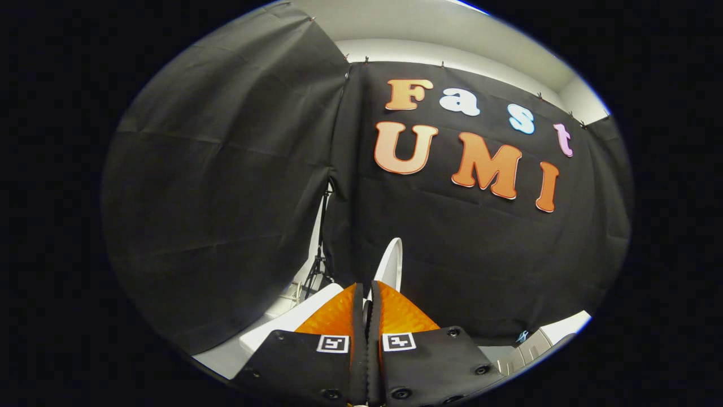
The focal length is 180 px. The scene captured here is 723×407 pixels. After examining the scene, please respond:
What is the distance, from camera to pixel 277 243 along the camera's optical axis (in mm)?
998

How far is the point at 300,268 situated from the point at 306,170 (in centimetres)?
89.2

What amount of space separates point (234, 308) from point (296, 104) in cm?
140.7

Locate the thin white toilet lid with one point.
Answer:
(391, 264)

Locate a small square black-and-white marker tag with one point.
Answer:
(332, 342)

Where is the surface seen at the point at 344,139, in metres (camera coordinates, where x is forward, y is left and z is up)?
(1.185, 0.156, 0.534)

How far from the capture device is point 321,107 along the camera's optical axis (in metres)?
0.997

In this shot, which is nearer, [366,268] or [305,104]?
[305,104]

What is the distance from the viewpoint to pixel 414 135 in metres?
0.971

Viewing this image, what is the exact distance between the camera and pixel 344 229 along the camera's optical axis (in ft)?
4.378

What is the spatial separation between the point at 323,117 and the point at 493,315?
1.928 metres

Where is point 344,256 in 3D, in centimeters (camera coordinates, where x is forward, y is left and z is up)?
(138.0, 17.3, -45.8)

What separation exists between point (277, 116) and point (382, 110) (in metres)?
0.678

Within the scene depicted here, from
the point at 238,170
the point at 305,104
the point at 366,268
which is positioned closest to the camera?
the point at 238,170

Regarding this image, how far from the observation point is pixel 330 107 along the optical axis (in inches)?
42.33

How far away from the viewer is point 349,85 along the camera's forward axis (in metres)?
1.124

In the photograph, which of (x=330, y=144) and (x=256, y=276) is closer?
(x=256, y=276)

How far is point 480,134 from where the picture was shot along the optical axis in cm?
79.7

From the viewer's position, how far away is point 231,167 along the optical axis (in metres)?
0.586
